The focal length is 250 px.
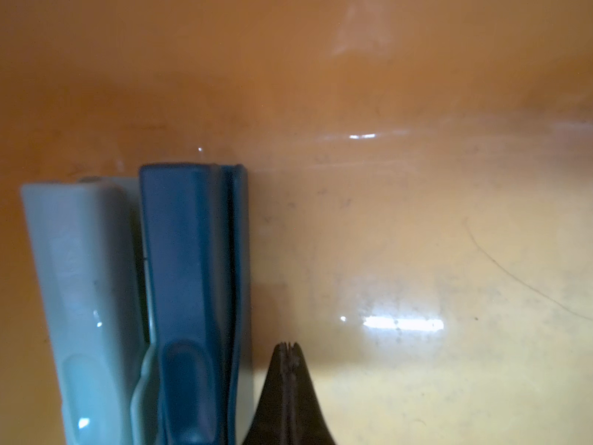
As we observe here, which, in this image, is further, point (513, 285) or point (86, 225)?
point (513, 285)

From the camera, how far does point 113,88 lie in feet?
0.291

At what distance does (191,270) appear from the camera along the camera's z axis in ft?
0.216

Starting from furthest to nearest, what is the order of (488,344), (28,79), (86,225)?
1. (488,344)
2. (28,79)
3. (86,225)

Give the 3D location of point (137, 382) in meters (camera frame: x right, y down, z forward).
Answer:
(-0.052, 0.049, 0.079)

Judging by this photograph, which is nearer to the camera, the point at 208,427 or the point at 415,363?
the point at 208,427

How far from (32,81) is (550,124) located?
7.46 inches

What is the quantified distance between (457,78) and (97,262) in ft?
0.425

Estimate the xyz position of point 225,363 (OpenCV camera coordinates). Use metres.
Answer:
(-0.022, 0.041, 0.077)

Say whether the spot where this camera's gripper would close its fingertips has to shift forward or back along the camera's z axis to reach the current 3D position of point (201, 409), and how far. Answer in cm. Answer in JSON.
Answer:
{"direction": "back", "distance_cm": 2.2}

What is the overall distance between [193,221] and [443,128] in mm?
90

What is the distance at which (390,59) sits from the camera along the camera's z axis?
90mm

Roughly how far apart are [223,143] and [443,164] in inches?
3.22

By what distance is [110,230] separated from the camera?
66mm

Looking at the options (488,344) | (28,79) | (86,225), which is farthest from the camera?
(488,344)

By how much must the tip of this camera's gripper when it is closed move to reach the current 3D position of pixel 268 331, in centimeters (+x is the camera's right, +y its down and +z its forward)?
(-0.7, -0.6, 1.0)

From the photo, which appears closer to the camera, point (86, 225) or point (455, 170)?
point (86, 225)

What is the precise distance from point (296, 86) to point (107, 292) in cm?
8.7

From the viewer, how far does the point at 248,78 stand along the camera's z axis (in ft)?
0.294

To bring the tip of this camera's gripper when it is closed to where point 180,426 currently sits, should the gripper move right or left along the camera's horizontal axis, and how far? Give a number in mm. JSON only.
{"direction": "left", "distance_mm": 30}

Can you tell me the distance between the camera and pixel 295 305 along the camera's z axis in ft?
0.340

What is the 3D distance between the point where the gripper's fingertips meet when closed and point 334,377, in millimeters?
29

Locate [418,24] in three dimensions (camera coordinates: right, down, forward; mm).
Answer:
(43, -65, 89)

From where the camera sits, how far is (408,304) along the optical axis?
10.4 cm

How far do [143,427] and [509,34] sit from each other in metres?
0.177

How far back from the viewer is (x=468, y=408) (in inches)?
4.51

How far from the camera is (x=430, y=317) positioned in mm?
106
